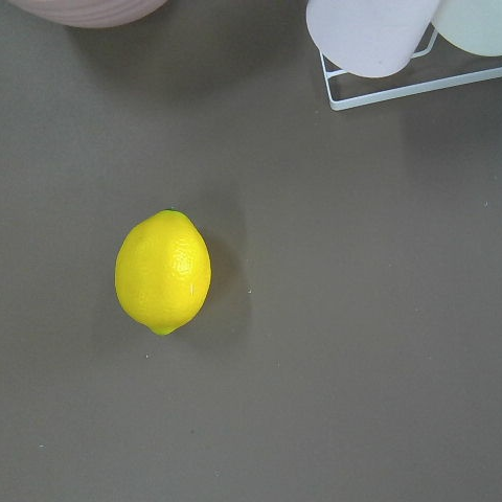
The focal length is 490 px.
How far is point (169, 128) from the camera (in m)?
0.414
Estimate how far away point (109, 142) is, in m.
0.416
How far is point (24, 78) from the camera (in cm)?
43.0
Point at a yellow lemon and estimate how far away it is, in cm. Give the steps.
Pixel: (163, 267)
Edge pixels: (135, 227), (190, 319)
Size in the image = √((190 - 135)² + (319 - 227)²) = 107 px
Real size ≈ 7.8 cm
Depth = focal length × real size / size in the image = 490 × 7.8 / 107 = 35.7 cm
